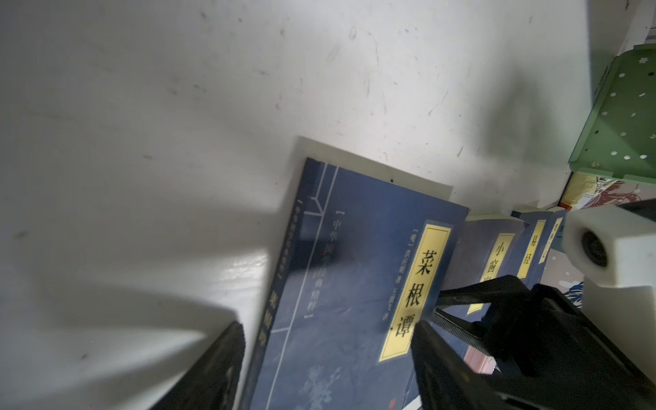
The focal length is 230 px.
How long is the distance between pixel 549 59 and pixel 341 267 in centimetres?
26.1

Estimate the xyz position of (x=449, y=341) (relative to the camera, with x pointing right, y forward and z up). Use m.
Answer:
(0.132, 0.247, -0.142)

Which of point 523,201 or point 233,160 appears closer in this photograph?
point 233,160

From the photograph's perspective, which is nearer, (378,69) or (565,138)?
(378,69)

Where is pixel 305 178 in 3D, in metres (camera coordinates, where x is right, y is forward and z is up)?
(-0.008, 0.087, 0.007)

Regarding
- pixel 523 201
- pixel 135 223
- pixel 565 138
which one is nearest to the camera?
pixel 135 223

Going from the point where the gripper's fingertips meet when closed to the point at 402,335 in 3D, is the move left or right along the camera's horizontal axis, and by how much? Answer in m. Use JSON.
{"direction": "right", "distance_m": 0.054}

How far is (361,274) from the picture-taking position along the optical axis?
0.389 ft

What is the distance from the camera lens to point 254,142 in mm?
76

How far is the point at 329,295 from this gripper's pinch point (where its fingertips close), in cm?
1.8

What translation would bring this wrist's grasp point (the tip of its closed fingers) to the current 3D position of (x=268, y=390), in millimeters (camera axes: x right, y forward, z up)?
(-26, 11, -31)

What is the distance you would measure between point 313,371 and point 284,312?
0.047 meters

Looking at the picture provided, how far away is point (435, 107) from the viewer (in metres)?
0.125

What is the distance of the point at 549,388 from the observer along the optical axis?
0.377 ft

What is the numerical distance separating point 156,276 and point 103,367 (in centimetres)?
3.0

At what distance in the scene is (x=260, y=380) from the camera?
0.101 meters

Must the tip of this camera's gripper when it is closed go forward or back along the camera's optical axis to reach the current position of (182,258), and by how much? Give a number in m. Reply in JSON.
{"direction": "back", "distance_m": 0.019}

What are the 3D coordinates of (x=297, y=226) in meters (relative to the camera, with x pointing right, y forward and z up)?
(-0.011, 0.089, -0.009)

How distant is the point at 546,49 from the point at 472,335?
0.767ft

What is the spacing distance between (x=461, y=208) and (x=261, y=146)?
140 millimetres

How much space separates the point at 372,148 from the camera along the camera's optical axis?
0.353 ft

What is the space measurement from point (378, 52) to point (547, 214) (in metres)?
0.411

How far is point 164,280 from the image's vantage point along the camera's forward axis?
74 millimetres

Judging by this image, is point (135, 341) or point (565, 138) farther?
point (565, 138)

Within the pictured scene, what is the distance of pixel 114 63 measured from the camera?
2.06 inches

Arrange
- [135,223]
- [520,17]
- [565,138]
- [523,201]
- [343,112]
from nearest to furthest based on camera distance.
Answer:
[135,223], [343,112], [520,17], [523,201], [565,138]

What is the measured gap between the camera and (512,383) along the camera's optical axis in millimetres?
121
